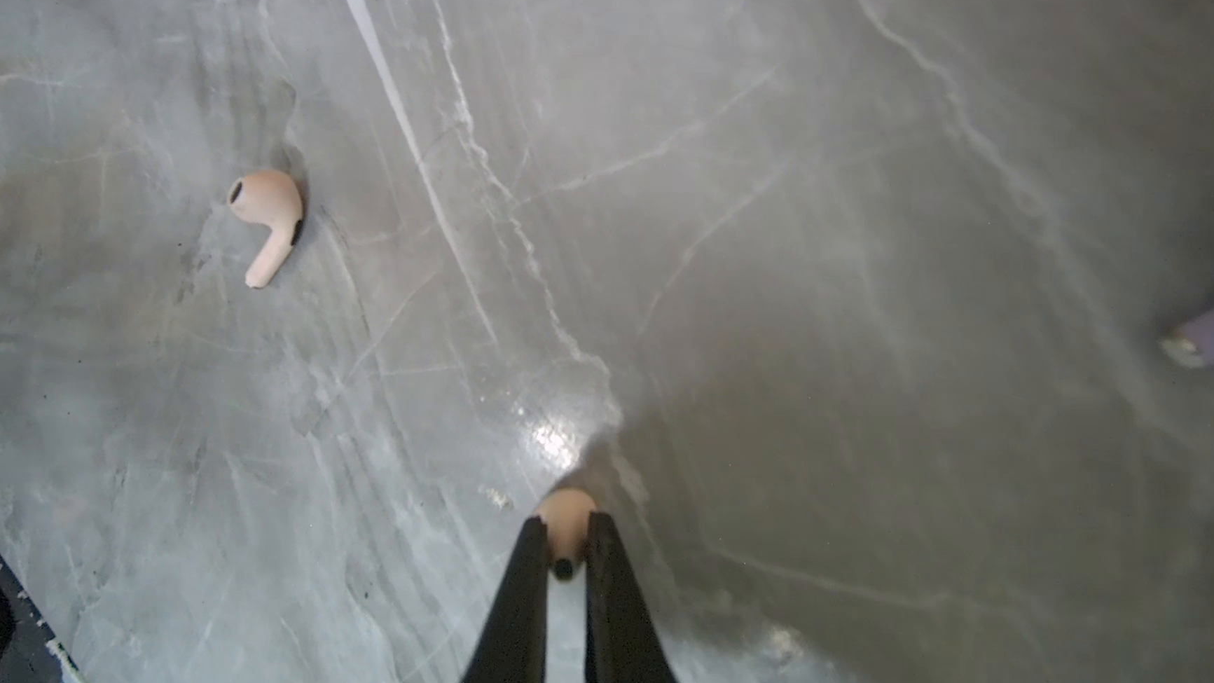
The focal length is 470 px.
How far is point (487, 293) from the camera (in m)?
0.116
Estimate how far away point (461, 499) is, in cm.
12.0
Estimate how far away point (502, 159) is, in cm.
11.3
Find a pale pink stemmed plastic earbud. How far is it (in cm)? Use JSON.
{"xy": [263, 195], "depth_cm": 12.3}
